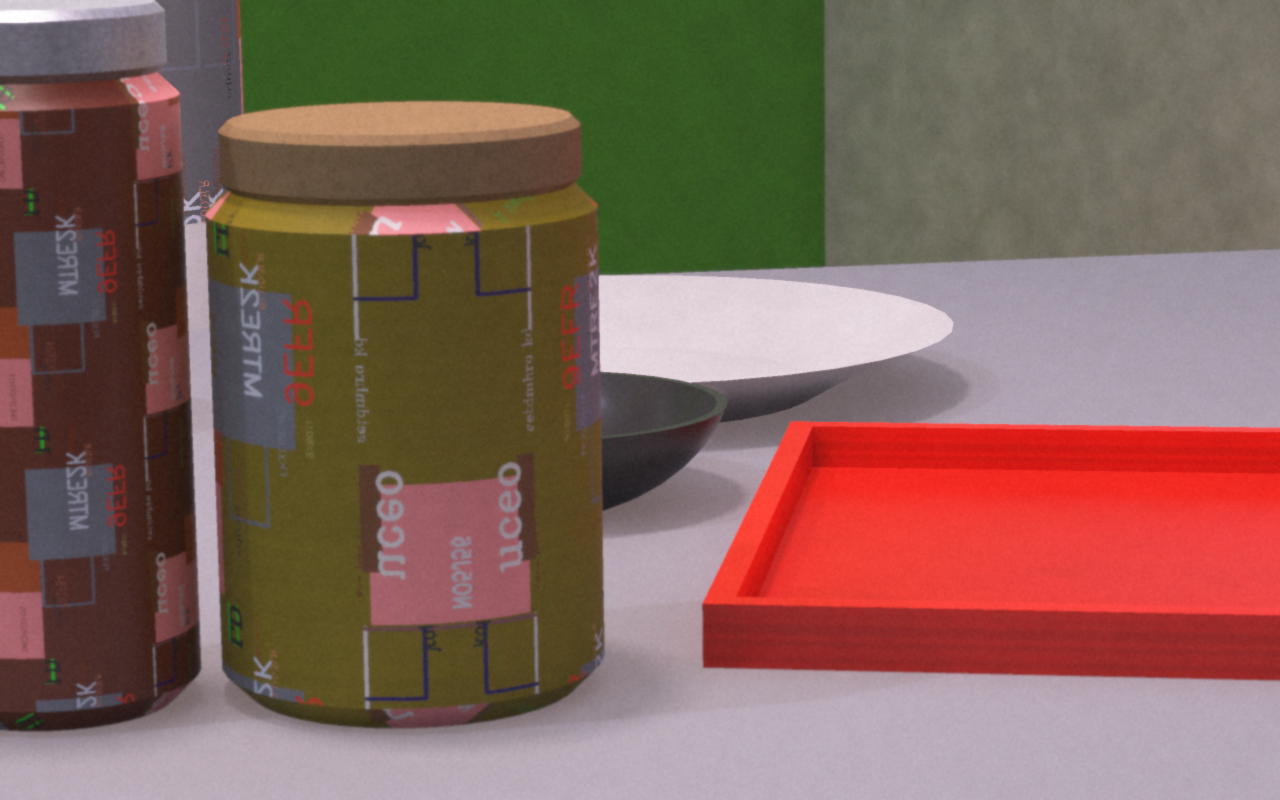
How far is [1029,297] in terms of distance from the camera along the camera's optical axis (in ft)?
4.269

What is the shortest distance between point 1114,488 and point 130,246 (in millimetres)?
338

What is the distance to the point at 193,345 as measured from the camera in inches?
47.81

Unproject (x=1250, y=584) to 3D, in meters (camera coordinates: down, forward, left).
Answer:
(0.045, 0.820, -0.150)

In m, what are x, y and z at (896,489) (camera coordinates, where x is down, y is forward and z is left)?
(0.025, 0.936, -0.072)

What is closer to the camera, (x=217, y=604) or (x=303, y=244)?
(x=303, y=244)

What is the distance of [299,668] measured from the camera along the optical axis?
71.2cm

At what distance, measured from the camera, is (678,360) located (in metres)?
1.145

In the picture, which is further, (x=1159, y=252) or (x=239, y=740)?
(x=1159, y=252)

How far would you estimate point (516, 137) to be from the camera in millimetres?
700

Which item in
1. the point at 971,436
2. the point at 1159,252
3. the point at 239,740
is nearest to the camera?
the point at 239,740

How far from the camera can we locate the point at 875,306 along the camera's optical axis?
3.793ft

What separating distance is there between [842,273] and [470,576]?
68.3 cm

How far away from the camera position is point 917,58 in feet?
13.761

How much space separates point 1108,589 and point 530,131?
8.10 inches

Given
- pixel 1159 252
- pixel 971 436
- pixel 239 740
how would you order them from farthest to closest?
pixel 1159 252
pixel 971 436
pixel 239 740

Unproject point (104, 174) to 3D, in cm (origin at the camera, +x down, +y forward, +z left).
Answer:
(-4.7, 69.5, 11.1)

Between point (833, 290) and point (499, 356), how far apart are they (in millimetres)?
491

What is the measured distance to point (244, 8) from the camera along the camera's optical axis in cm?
388.9

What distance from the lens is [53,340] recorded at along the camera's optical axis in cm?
69.5

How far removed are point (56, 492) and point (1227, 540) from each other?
32.2cm

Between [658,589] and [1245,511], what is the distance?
0.567 ft

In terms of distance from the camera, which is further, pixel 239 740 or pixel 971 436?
pixel 971 436
